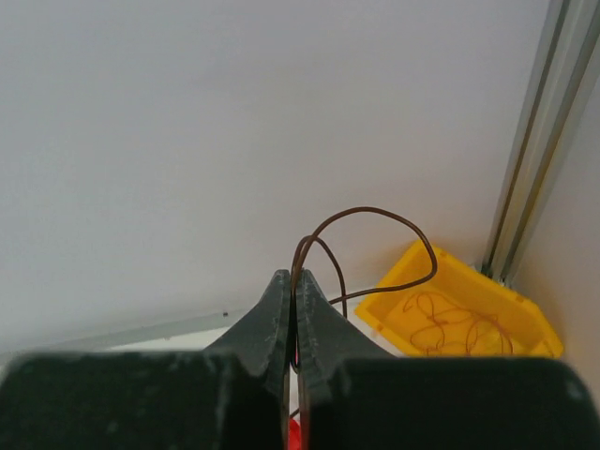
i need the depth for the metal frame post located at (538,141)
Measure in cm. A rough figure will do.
34cm.
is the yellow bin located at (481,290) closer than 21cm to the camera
no
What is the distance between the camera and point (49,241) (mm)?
Roughly 407mm from the viewpoint.
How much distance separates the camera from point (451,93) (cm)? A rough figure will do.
Roughly 31cm.
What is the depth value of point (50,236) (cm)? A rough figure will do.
Around 40cm.
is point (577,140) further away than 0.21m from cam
yes
